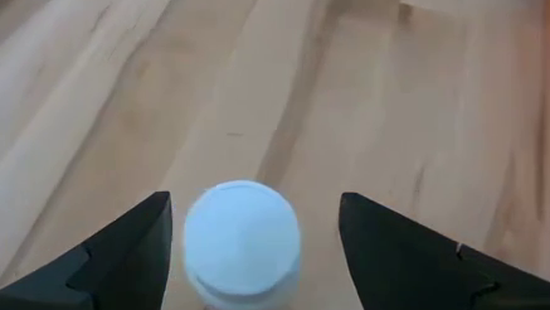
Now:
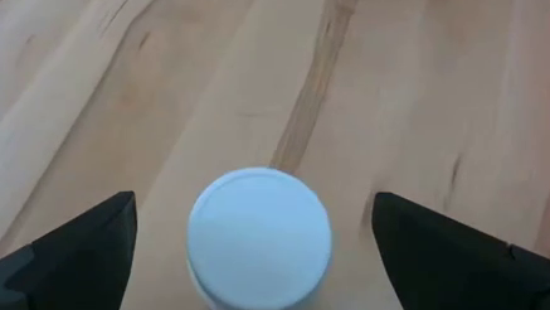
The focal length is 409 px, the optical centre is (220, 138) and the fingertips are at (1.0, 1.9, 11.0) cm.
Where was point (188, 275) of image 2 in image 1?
[185, 274]
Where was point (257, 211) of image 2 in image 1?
[240, 216]
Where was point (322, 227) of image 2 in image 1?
[292, 229]
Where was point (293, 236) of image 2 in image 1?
[269, 236]
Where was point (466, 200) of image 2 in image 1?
[429, 206]
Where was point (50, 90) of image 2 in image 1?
[60, 114]
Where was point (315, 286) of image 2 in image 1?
[286, 275]
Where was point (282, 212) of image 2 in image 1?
[260, 216]
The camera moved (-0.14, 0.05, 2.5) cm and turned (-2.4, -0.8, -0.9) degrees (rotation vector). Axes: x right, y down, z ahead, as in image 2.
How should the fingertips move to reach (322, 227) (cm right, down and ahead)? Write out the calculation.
Same point in image 1: (292, 229)
Lens distortion: small
Without the rotation = (292, 229) rotated by (2.4, 0.8, 0.9) degrees = (296, 213)
Parallax in x = 296 - 322 = -26 px
Pixels from centre = 296 - 220 = 76 px
Depth = (focal length × move right - pixels from centre × move ahead) / parallax = (409 × (-0.14) - 76 × 2.5) / (-26) = (-57.26 - 190) / (-26) = -247.26 / (-26) = 9.5 cm
Right of the camera = (x - centre x) × depth / focal length = (322 - 220) × 9.5 / 409 = 2.4 cm
Down from the camera = (y - centre y) × depth / focal length = (227 - 138) × 9.5 / 409 = 2.1 cm
From the fingertips = (right, down, depth) - fingertips = (2.4, 2.1, 9.5) - (1.0, 1.9, 11.0) = (1.4, 0.2, -1.5) cm
Between the fingers? yes
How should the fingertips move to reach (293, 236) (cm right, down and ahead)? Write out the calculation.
Same point in image 1: (269, 236)
Lens distortion: small
Without the rotation = (269, 236) rotated by (2.4, 0.8, 0.9) degrees = (273, 219)
Parallax in x = 273 - 293 = -20 px
Pixels from centre = 273 - 220 = 53 px
Depth = (focal length × move right - pixels from centre × move ahead) / parallax = (409 × (-0.14) - 53 × 2.5) / (-20) = (-57.26 - 132.5) / (-20) = -189.76 / (-20) = 9.5 cm
Right of the camera = (x - centre x) × depth / focal length = (293 - 220) × 9.5 / 409 = 1.7 cm
Down from the camera = (y - centre y) × depth / focal length = (236 - 138) × 9.5 / 409 = 2.3 cm
From the fingertips = (right, down, depth) - fingertips = (1.7, 2.3, 9.5) - (1.0, 1.9, 11.0) = (0.7, 0.4, -1.5) cm
Between the fingers? yes
